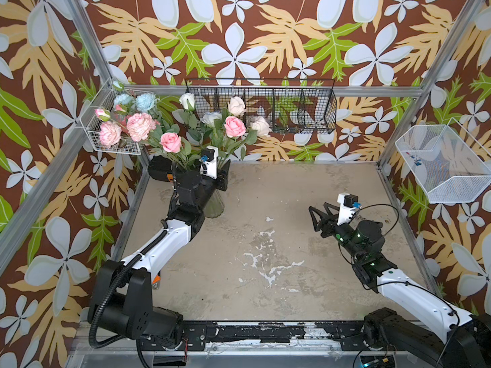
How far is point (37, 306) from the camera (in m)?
0.619
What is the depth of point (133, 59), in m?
0.879
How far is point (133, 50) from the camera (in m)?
0.853
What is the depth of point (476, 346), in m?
0.408
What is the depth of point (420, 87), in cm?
95.3
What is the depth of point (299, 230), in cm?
98.9
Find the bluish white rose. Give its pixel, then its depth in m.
(208, 118), 0.814 m
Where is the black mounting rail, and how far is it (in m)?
(189, 335), 0.754 m
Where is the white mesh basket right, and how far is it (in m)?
(449, 167), 0.834 m
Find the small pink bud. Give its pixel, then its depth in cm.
(103, 114), 58.3 cm
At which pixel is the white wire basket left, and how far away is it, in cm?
(117, 121), 63.2 cm
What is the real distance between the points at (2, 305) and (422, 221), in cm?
130.8
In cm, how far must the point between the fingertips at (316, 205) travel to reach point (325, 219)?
9.9
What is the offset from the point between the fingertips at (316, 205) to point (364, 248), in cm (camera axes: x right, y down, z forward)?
7.9, 9.8, -16.7
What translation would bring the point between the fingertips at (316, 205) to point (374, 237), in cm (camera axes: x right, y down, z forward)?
8.8, 6.4, -19.8
